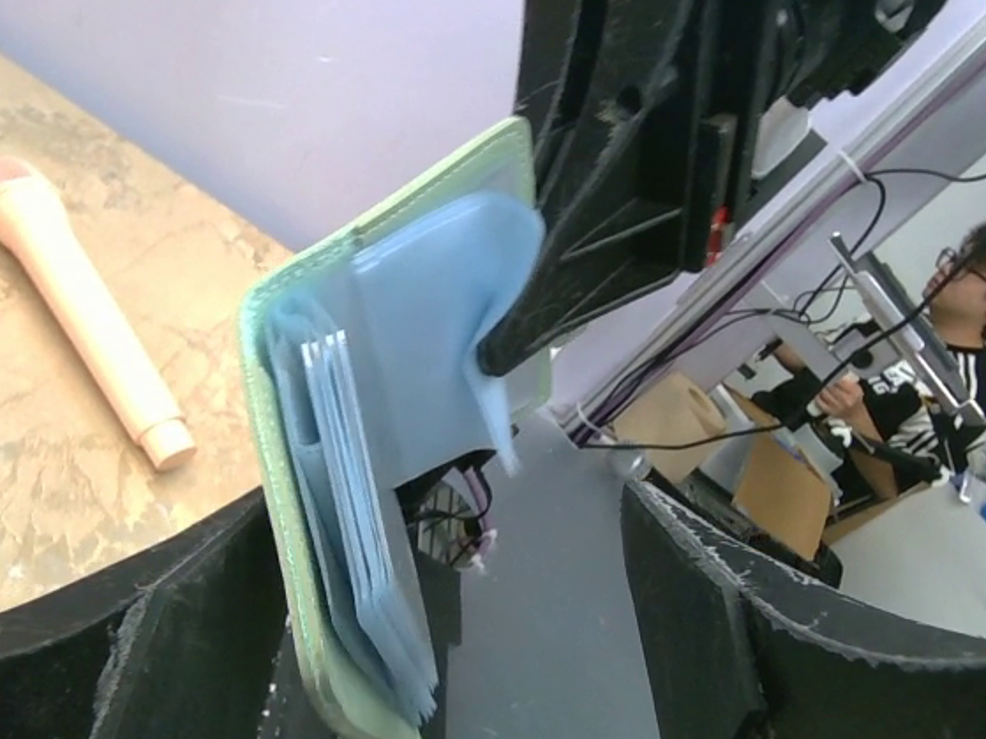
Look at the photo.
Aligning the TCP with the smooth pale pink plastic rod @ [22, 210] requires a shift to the left.
